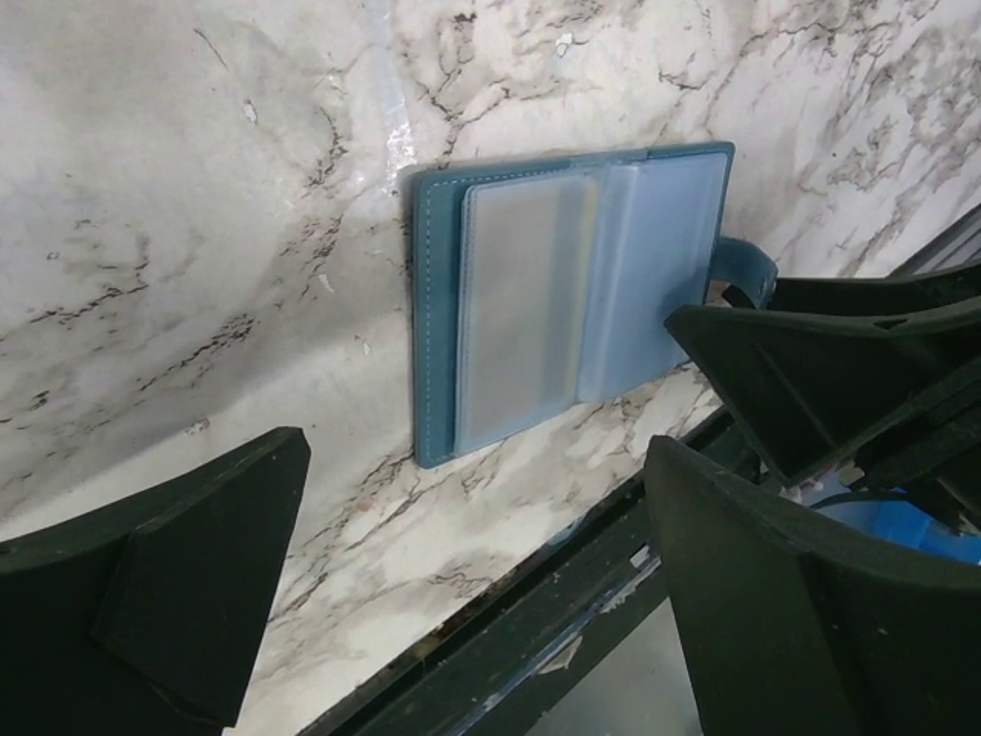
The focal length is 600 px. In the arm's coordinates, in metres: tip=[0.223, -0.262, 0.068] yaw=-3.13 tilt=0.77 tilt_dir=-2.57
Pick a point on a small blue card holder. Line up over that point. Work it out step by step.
Small blue card holder: at (554, 264)
Going straight down, the gripper lands at: (363, 372)
Gap right in the image: about 0.071 m
Gap up in the image: about 0.022 m
Image right, in the arm's axes = (cos(yaw), sin(yaw)) = (cos(-3.13), sin(-3.13)) = (-1.000, -0.012)
Image up, in the arm's axes = (-sin(yaw), cos(yaw)) = (0.012, -1.000)
Move = gap right * image right + gap up * image up = 0.071 * (-1.000, -0.012) + 0.022 * (0.012, -1.000) = (-0.071, -0.023) m
Target = tip + move = (0.223, -0.262) + (-0.071, -0.023) = (0.152, -0.285) m
Length of the move = sqrt((-0.071)^2 + (-0.023)^2) = 0.075 m
Lined up before the move (within 0.02 m)? 0.075 >= 0.02, so no
